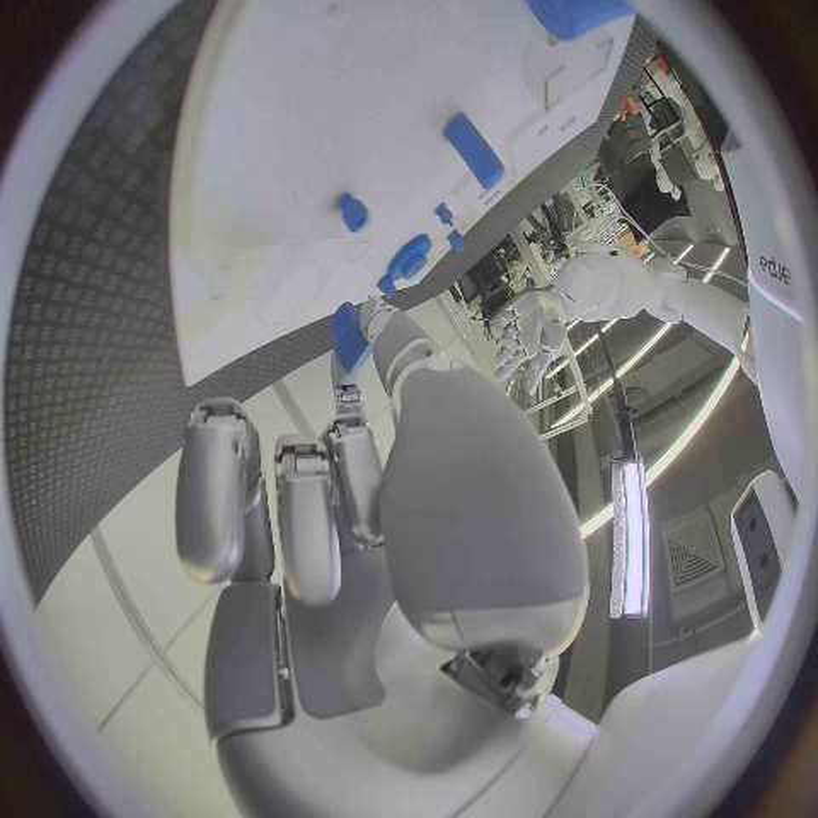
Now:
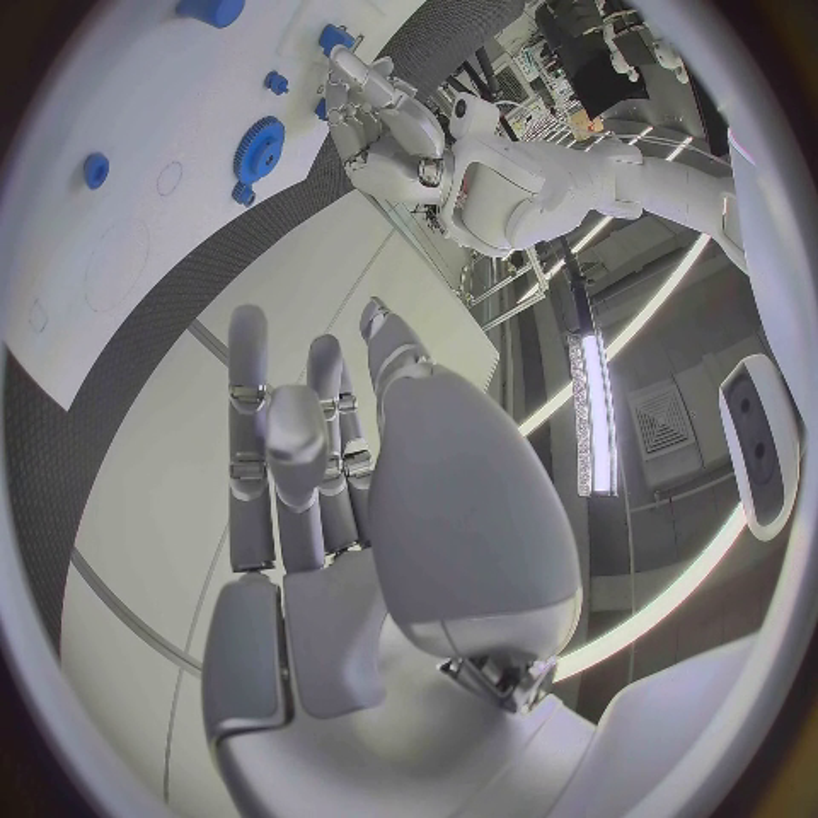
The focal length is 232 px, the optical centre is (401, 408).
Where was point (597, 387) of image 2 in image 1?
[635, 511]
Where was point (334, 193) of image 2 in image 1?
[425, 296]
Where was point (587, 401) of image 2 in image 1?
[624, 524]
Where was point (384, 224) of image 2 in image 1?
[448, 326]
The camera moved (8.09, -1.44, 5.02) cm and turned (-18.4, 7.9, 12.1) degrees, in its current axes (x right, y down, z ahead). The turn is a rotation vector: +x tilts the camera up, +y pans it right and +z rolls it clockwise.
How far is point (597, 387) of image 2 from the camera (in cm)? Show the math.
Same point in image 1: (635, 511)
Lens distortion: too large to triangulate
Estimated depth ≈ 51.0 cm
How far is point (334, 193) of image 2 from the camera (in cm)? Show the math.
Same point in image 1: (425, 296)
Lens distortion: too large to triangulate
Estimated depth ≈ 47.4 cm
